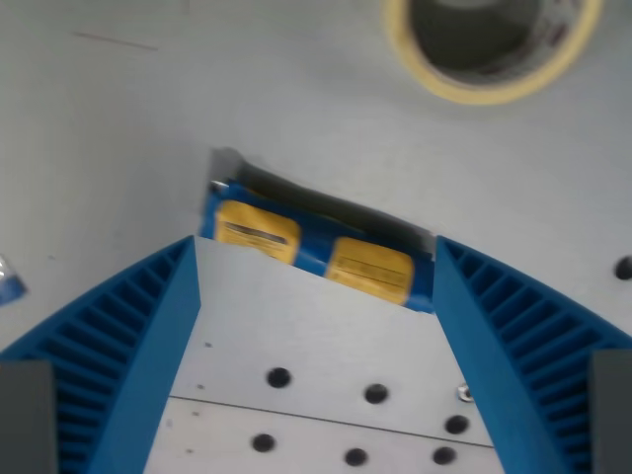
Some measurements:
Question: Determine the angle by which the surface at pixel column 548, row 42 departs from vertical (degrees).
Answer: About 1 degree

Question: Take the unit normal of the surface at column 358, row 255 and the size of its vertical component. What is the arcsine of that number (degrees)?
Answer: About 54 degrees

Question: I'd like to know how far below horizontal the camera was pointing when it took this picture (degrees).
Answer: About 66 degrees

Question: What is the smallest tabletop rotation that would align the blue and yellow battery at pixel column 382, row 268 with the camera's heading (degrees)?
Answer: About 70 degrees

